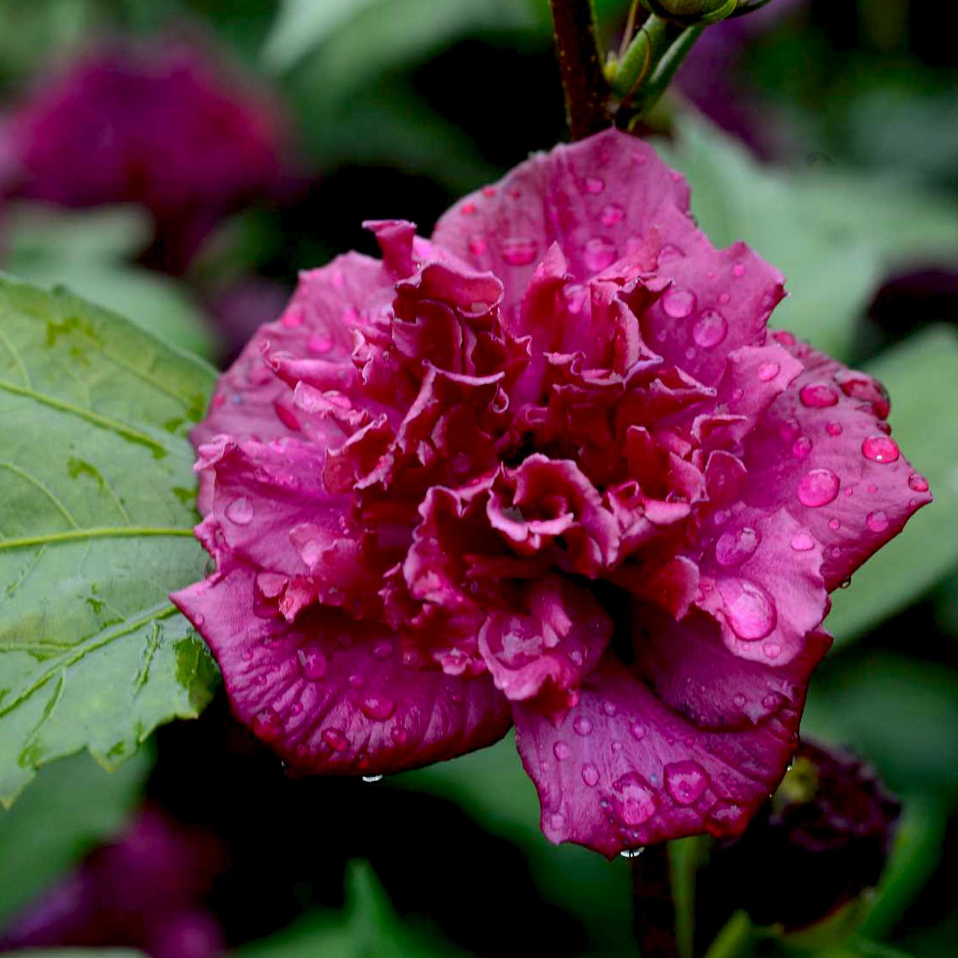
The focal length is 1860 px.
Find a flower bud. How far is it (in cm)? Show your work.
Location: (808, 843)
Edges: (716, 916), (875, 778)
Span in pixels = √((875 − 716)² + (916 − 778)²) = 211 px
Physical span ≈ 2.4 cm
Depth = focal length × physical span ÷ span in pixels = 1860 × 2.4 ÷ 211 = 21.2 cm
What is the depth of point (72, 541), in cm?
19.4
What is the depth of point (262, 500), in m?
0.181
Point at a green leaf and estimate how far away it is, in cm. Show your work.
Location: (777, 233)
Edges: (676, 124), (856, 319)
Span in pixels = √((856 − 676)² + (319 − 124)²) = 265 px
Physical span ≈ 3.8 cm
Depth = focal length × physical span ÷ span in pixels = 1860 × 3.8 ÷ 265 = 26.7 cm
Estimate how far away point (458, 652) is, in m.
0.173
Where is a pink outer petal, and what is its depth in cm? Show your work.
Location: (335, 686)
Edges: (172, 597), (490, 743)
Span in pixels = √((490 − 172)² + (743 − 597)²) = 350 px
Physical span ≈ 3.3 cm
Depth = focal length × physical span ÷ span in pixels = 1860 × 3.3 ÷ 350 = 17.5 cm
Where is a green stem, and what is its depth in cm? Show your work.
Location: (667, 69)
Edges: (636, 114), (697, 26)
Span in pixels = √((697 − 636)² + (114 − 26)²) = 107 px
Physical span ≈ 1.1 cm
Depth = focal length × physical span ÷ span in pixels = 1860 × 1.1 ÷ 107 = 19.1 cm
